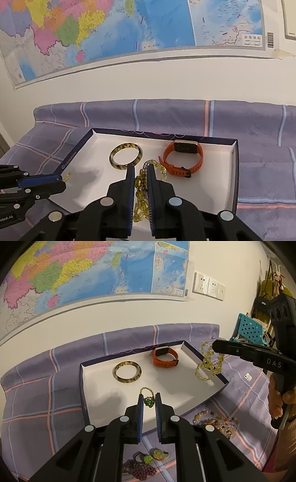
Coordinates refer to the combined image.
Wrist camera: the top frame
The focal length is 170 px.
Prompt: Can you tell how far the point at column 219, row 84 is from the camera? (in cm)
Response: 30.7 centimetres

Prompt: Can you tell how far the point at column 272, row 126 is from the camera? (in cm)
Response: 27.5 centimetres

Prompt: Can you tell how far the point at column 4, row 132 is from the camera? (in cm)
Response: 108.6 centimetres

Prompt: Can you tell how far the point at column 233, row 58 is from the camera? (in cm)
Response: 26.8 centimetres

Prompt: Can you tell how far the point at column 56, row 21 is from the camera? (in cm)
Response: 33.6 centimetres

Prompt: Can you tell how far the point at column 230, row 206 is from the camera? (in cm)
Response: 17.5 centimetres

